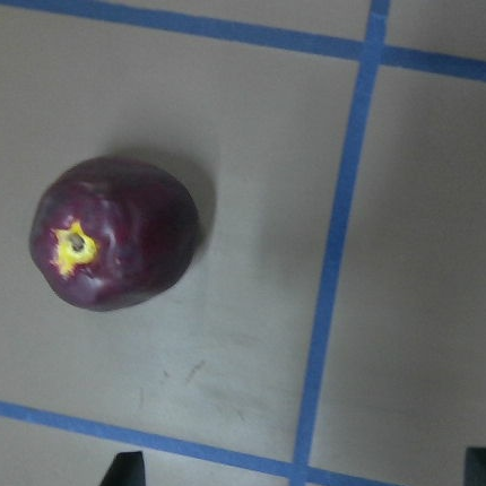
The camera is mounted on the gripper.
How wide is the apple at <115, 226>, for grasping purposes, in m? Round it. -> Around 0.08 m.
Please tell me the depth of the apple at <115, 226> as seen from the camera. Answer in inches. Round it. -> Around 9 in.
